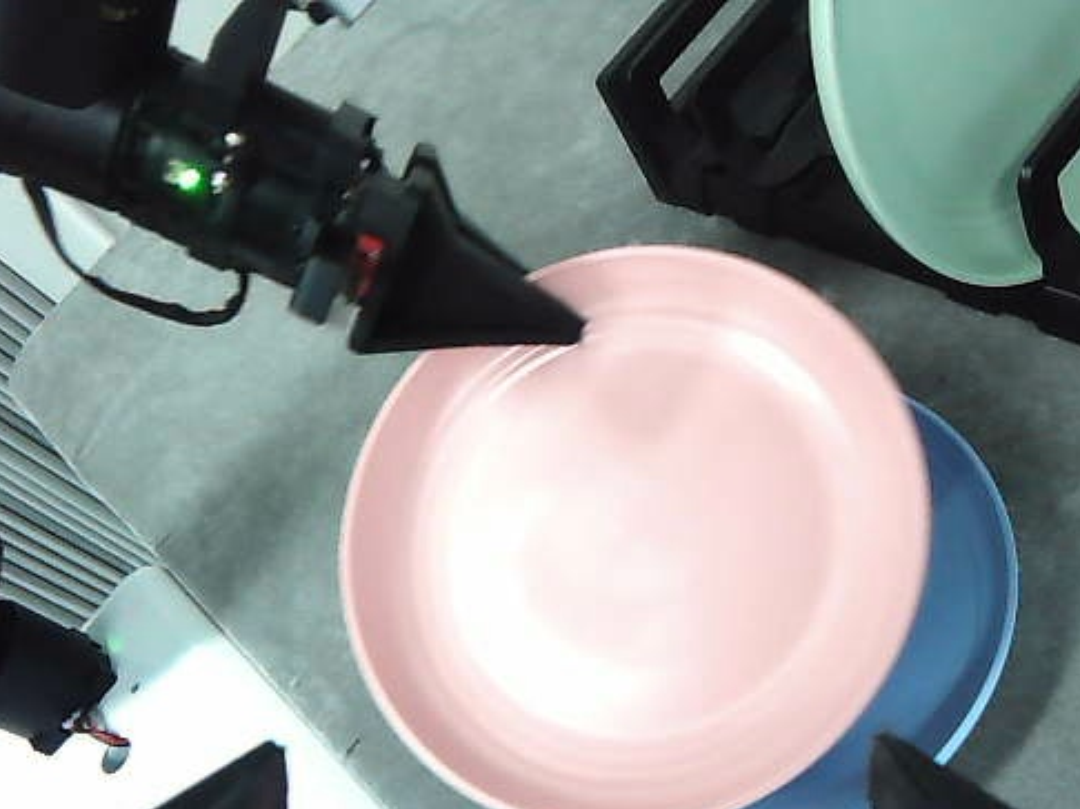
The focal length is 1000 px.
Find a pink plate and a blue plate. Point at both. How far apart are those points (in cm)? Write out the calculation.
Pink plate: at (632, 565), depth ≈ 34.7 cm
Blue plate: at (932, 698), depth ≈ 33.8 cm
Gap across the image ≈ 11.0 cm
Depth gap = 34.7 - 33.8 = 0.9 cm
Straight-line distance = √(gap across the image² + depth gap²) = √(11.0² + 0.9²) = 11.0 cm
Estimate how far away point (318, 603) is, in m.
0.508
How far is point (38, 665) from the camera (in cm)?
50.9
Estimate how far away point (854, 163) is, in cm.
32.5
